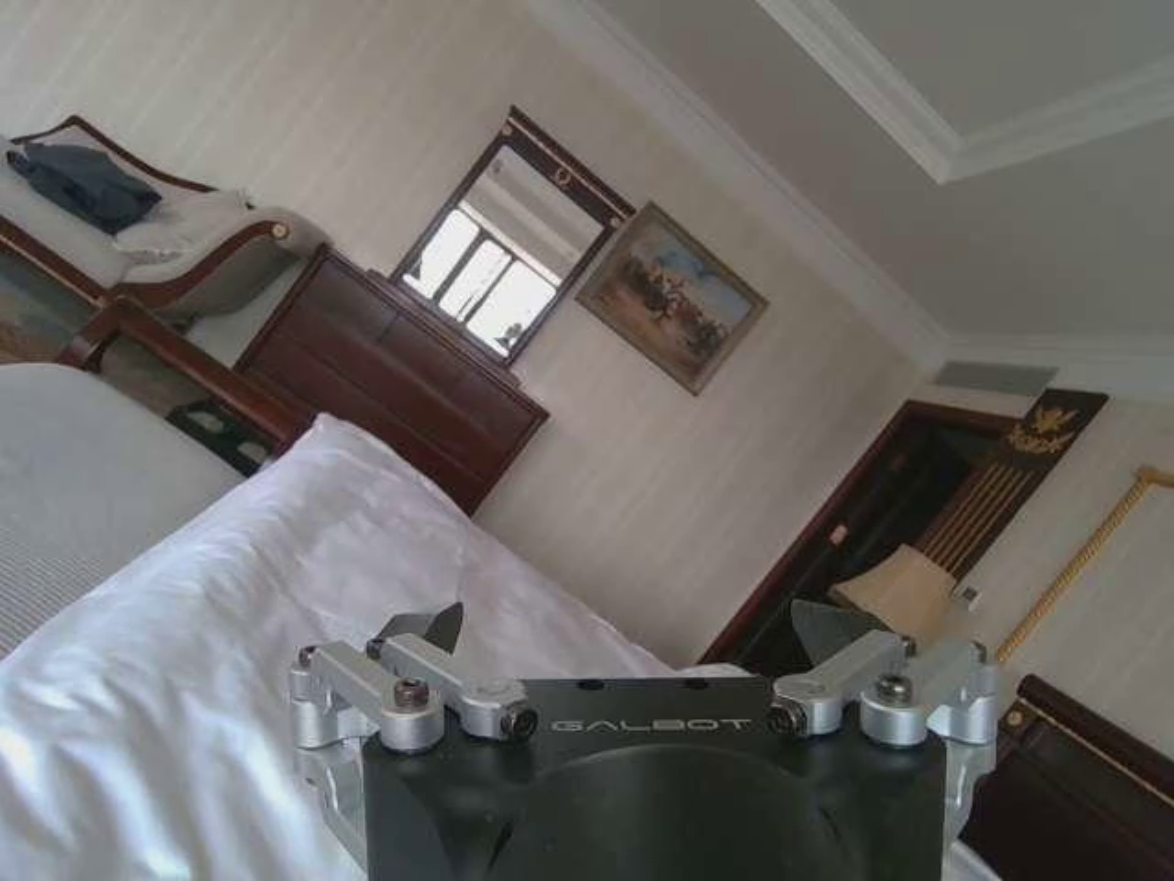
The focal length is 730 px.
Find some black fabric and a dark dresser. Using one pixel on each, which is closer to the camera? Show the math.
Black fabric: pixel (79, 178), depth ≈ 261.3 cm
Dark dresser: pixel (349, 347), depth ≈ 296.6 cm
Compare the depths: 261.3 < 296.6
Closer: black fabric
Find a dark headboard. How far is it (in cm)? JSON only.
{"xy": [1074, 802], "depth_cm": 194.0}
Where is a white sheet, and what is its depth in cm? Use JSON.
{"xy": [149, 762], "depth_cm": 48.7}
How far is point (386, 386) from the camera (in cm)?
301.7
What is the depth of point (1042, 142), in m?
2.26
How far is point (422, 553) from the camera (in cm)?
120.2
